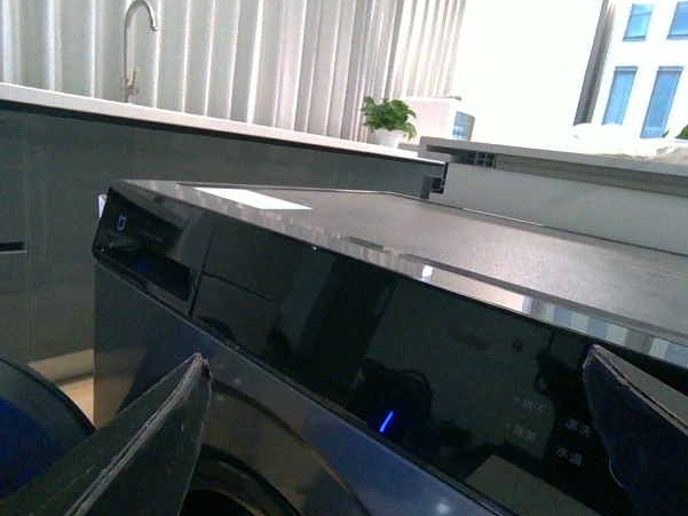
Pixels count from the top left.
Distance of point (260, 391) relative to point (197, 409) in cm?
Roughly 27.1 cm

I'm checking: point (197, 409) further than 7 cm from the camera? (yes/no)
Yes

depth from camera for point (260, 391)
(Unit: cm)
Roughly 35.3 cm

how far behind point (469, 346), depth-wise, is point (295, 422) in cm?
Roughly 8.8 cm

